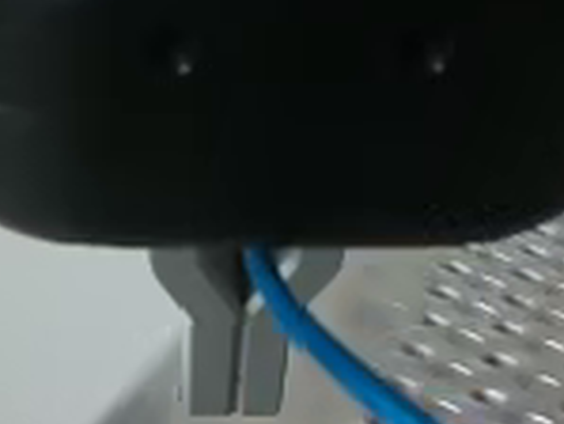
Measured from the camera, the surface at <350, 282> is 13.4 in away.
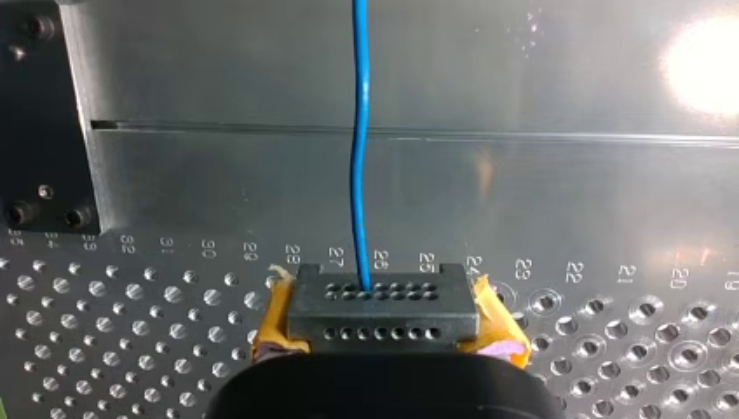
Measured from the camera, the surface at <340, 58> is 8.0 in away.
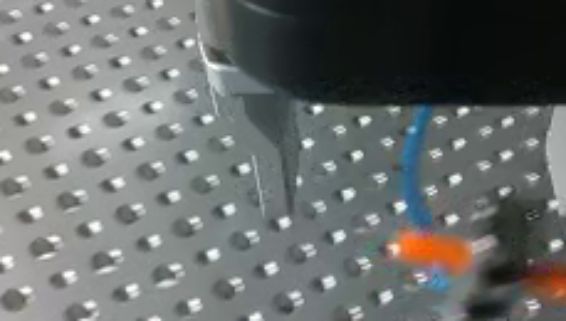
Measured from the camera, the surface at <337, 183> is 11.1 in away.
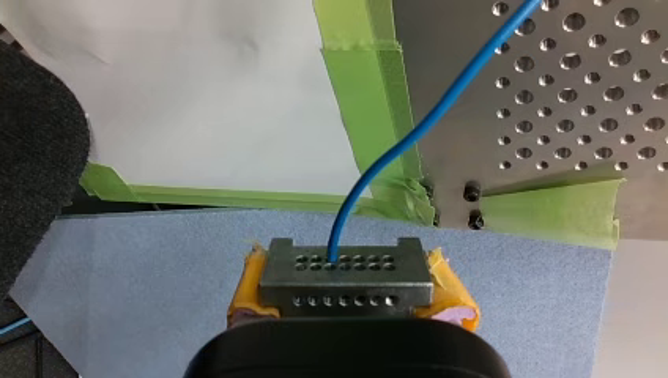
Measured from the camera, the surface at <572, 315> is 17.0 in away.
